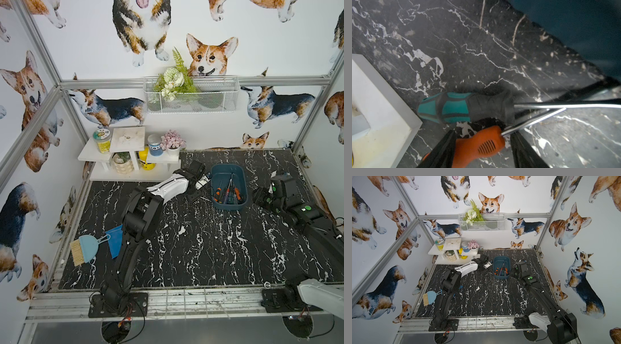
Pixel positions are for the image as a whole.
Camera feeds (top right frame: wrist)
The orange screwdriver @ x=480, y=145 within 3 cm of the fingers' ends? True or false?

true

